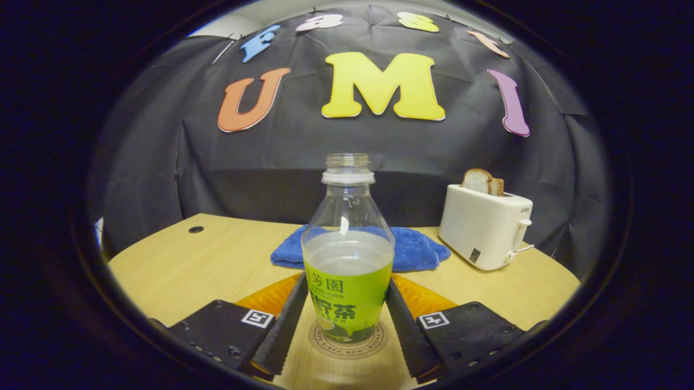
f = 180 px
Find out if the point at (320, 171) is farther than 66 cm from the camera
no
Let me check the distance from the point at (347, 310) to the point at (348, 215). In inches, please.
2.9 in
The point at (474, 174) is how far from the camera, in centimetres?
33.0 cm
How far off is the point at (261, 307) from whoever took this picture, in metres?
0.074 m
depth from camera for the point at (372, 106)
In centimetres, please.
43.5 cm
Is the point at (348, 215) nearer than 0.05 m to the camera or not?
no
